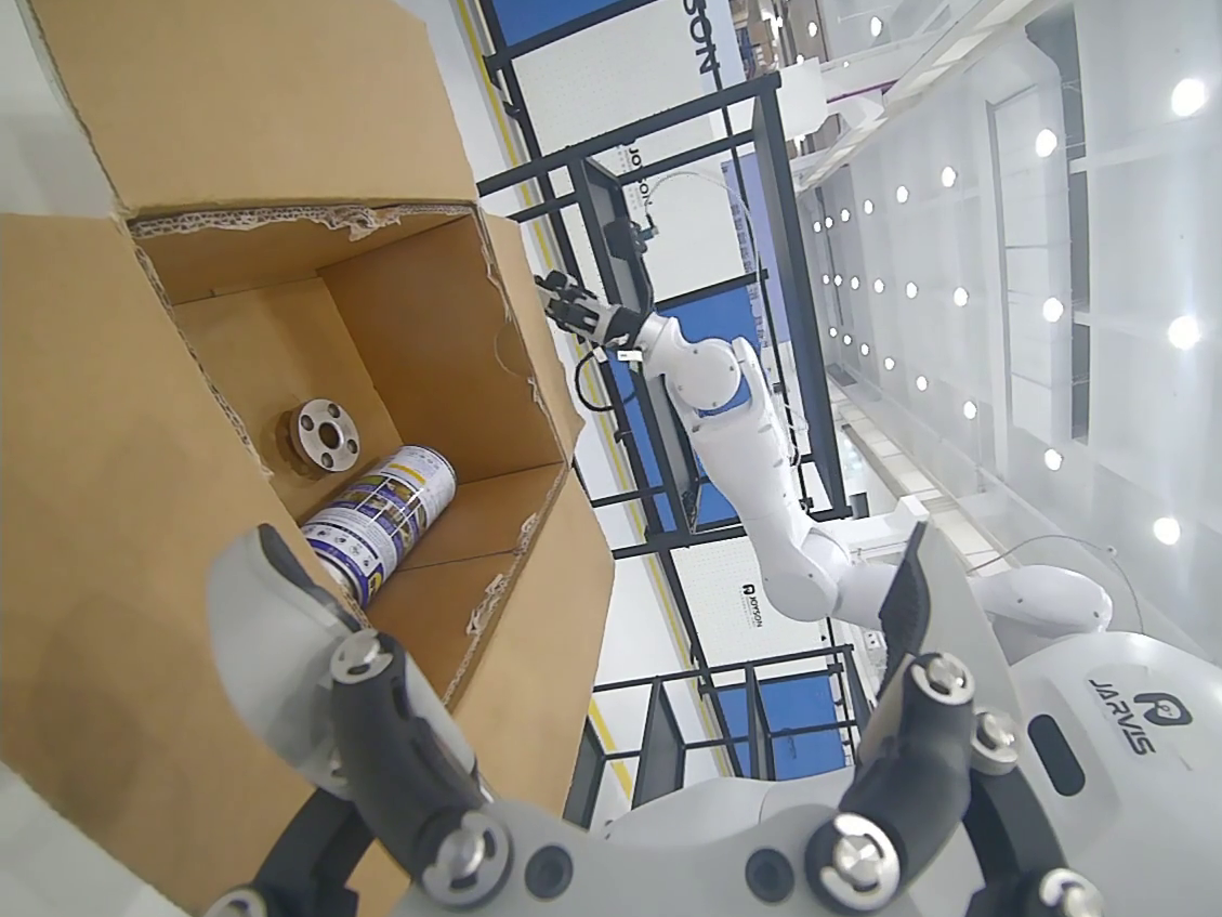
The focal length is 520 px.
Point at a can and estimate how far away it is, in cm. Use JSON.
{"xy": [380, 518], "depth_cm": 36.5}
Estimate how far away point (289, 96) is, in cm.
21.1
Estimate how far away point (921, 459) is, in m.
5.905
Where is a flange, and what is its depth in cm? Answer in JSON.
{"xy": [323, 432], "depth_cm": 38.2}
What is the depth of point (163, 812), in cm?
10.5
